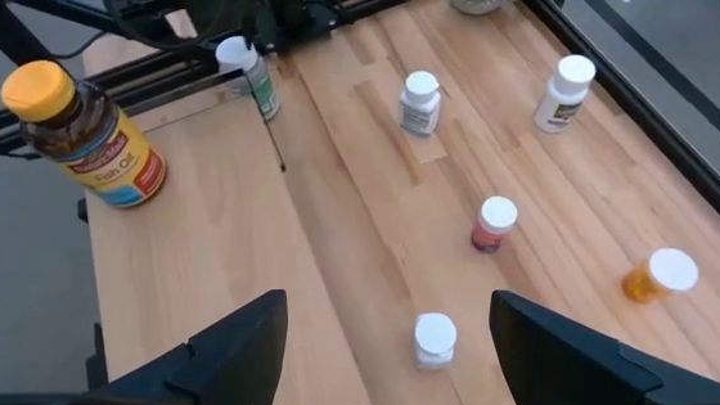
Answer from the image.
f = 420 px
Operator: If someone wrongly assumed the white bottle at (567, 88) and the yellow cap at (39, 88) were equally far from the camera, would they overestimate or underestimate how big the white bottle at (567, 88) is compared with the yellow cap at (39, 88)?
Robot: Underestimate
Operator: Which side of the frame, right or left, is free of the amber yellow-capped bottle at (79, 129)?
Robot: Right
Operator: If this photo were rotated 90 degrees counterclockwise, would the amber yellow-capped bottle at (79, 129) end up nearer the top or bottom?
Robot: Bottom
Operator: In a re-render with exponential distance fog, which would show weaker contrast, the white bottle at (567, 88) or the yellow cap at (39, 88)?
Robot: The white bottle
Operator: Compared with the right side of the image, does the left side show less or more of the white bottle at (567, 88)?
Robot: Less
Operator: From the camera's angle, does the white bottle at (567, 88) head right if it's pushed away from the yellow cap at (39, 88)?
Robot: Yes
